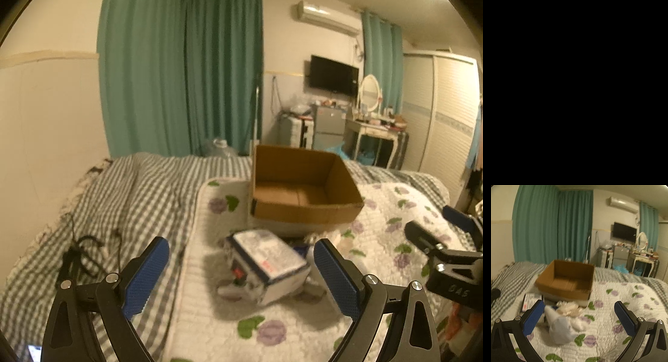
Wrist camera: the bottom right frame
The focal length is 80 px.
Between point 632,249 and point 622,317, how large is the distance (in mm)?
2356

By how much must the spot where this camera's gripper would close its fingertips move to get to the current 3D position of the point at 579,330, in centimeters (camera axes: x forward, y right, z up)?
(9.0, -0.3, -13.8)

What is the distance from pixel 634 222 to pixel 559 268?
99.62 inches

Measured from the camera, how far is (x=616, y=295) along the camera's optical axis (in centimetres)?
38.2

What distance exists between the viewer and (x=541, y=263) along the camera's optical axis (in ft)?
4.731

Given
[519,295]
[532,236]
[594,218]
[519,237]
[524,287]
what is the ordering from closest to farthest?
[519,295] → [524,287] → [519,237] → [532,236] → [594,218]

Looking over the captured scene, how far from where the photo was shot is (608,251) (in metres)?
1.751

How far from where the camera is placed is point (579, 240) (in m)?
2.118

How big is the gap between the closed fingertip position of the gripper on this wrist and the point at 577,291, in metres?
0.143

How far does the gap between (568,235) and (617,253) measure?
1327 mm

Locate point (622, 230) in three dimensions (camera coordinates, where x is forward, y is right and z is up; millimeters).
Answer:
(1798, 1132, 1142)

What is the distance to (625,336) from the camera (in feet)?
0.627

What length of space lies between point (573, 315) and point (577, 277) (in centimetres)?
23.5

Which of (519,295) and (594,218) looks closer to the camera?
(519,295)

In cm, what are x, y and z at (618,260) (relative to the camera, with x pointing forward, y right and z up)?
(180.5, 89.8, 31.6)

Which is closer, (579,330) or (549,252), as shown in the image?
(579,330)

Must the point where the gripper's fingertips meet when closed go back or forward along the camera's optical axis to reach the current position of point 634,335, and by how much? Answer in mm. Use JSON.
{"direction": "back", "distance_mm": 80}

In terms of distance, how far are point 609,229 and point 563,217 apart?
1258 mm

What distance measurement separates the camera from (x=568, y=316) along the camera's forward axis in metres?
0.270

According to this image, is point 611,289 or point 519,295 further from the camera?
point 611,289

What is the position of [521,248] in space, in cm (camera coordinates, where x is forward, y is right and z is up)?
(86.7, -74.6, 33.1)

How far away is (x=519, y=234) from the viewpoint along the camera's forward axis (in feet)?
2.505

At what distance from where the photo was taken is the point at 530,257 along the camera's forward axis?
1087 mm

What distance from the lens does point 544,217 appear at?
1.222 meters

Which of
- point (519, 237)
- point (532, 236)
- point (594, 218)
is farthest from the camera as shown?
point (594, 218)

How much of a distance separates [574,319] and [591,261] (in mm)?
2106

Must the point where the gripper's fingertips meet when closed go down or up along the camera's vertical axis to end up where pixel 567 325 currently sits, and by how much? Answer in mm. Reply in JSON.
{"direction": "down", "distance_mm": 83}
